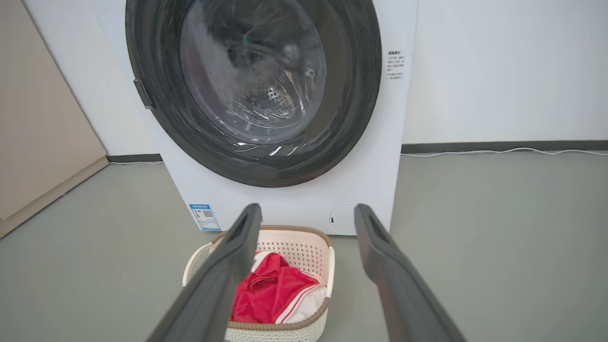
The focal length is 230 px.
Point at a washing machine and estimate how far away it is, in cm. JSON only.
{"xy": [267, 80], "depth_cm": 52.8}
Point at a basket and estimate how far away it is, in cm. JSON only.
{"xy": [298, 242], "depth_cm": 62.3}
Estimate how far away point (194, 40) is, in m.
0.479
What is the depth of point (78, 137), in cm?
123.0
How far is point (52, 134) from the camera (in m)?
1.114
